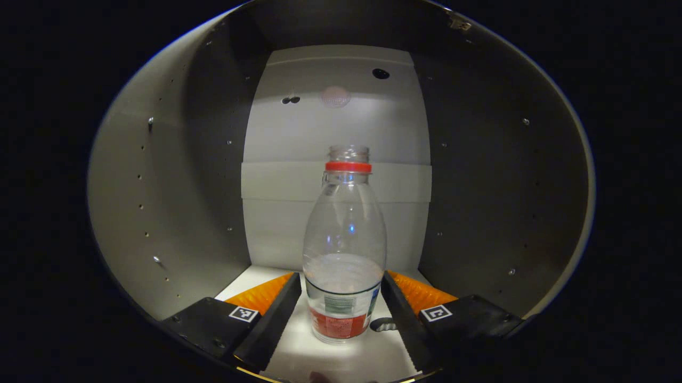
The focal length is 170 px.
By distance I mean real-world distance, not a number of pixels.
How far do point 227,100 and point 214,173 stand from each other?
0.143 m

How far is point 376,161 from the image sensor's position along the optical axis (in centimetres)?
28.7

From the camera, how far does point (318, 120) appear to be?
0.921 ft

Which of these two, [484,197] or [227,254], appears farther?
[227,254]

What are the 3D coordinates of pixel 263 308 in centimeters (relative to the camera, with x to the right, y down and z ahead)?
(-4.9, 8.4, 7.7)

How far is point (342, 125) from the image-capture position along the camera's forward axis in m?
0.282

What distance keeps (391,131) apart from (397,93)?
106 mm

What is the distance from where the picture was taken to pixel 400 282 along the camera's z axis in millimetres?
116

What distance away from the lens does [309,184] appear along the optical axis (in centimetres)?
28.8

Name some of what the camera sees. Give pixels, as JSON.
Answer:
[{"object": "grey cabinet", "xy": [160, 201]}]

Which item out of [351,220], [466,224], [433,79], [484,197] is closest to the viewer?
[351,220]

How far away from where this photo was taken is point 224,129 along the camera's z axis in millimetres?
216

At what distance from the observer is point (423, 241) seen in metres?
0.301

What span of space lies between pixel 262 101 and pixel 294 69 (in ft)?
0.371

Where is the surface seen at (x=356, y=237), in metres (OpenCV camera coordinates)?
(0.011, 0.033, 0.109)

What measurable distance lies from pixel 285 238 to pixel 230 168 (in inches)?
6.96

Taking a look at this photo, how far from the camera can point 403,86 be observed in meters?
0.276

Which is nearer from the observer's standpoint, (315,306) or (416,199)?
(315,306)
